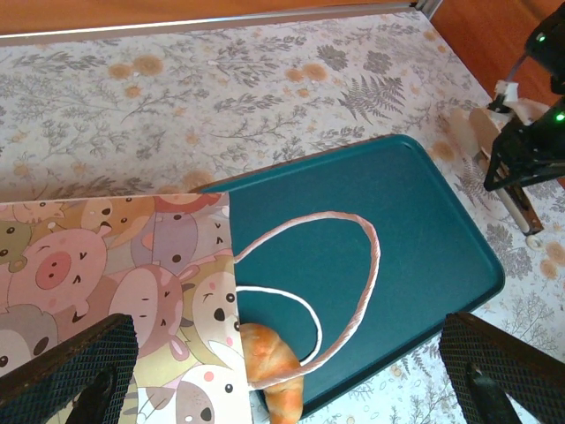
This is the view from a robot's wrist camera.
Operator: In a straight line, how far is the paper bag at (x=106, y=283) from the fingertips?
Robot: It's 15.2 cm.
